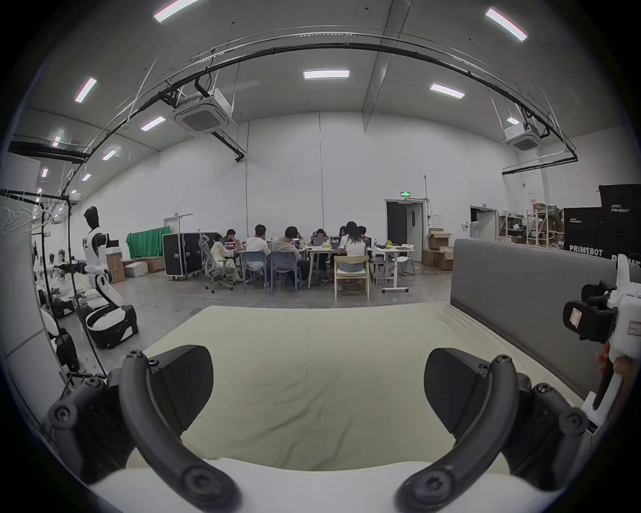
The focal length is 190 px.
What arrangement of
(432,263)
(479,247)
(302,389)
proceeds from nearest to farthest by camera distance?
(302,389), (479,247), (432,263)

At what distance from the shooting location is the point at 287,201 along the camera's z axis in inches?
233.89

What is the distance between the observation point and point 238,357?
78.3 centimetres

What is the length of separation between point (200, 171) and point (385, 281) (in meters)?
7.354

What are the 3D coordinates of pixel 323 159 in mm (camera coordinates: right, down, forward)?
(68, -3219, 5741)

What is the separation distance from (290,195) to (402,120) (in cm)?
504.8

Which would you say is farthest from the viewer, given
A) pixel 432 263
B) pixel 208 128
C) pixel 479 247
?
pixel 432 263

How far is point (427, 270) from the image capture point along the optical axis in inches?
196.54

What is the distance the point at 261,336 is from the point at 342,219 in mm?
5343

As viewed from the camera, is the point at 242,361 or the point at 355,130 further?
the point at 355,130

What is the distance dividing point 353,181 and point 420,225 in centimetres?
288.0

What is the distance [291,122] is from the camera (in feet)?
18.303

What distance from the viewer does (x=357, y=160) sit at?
571.3 centimetres

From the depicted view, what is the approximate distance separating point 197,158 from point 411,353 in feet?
27.846

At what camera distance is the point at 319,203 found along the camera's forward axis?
19.434ft

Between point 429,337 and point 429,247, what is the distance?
5951 millimetres

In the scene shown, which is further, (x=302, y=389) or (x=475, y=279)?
(x=475, y=279)

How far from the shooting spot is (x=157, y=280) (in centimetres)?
429.2

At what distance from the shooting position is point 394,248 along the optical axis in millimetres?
3235

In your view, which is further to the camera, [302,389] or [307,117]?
[307,117]

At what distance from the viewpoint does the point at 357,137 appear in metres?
5.601

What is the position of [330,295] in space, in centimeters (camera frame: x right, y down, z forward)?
(15.8, 66.8, 326.9)

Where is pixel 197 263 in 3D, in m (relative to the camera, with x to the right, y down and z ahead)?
(-3.651, 0.163, 4.854)
